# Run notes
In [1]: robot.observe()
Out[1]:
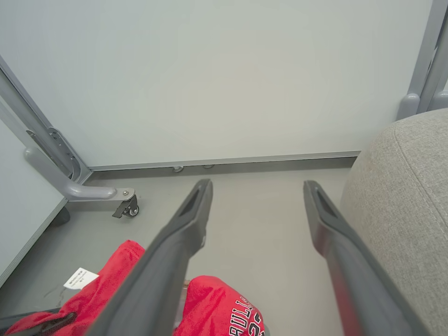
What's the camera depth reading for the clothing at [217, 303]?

It's 31.4 cm away.

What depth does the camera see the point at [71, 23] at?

50.8 cm from the camera.

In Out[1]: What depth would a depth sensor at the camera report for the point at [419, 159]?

I'd say 21.3 cm.

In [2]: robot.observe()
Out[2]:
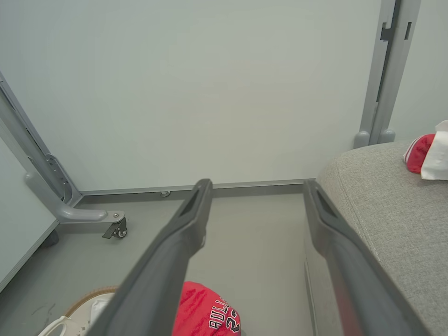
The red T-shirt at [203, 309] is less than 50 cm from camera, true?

yes

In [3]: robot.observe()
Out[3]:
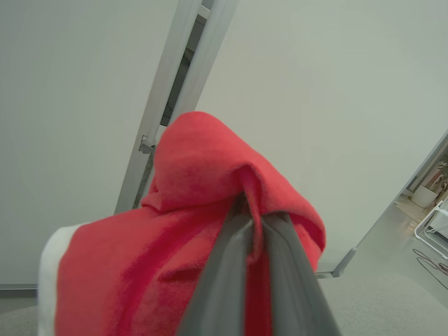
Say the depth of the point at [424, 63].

59.5 cm from the camera.

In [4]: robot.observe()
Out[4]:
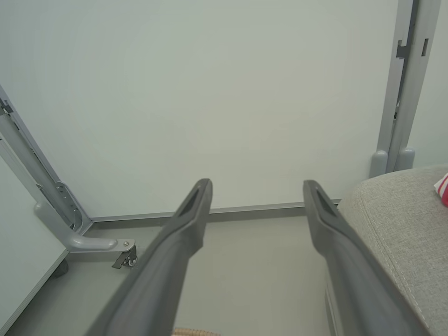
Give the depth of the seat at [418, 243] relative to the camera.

It's 22.5 cm away.

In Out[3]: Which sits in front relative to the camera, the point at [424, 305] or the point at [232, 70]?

The point at [232, 70] is closer.

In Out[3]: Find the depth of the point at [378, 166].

Somewhere near 77.2 cm.

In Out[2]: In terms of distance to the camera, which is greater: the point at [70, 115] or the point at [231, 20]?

The point at [70, 115] is deeper.

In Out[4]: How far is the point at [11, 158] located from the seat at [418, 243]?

They're about 84.5 cm apart.

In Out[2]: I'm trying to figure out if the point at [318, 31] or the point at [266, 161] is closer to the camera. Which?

Looks like the point at [318, 31].

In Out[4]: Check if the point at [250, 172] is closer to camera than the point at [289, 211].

yes

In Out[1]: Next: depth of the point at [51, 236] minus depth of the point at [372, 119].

The gap is 20.6 cm.

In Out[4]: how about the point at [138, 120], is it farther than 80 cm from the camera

no

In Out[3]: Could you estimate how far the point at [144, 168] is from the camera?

The point at [144, 168] sits about 52.2 cm away.

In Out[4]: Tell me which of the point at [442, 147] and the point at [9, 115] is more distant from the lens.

The point at [9, 115] is the more distant one.

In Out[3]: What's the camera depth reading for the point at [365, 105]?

Depth: 60.7 cm.

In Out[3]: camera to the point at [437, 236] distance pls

About 267.4 cm.

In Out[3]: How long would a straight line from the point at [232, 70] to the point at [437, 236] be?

It's about 373.8 cm.

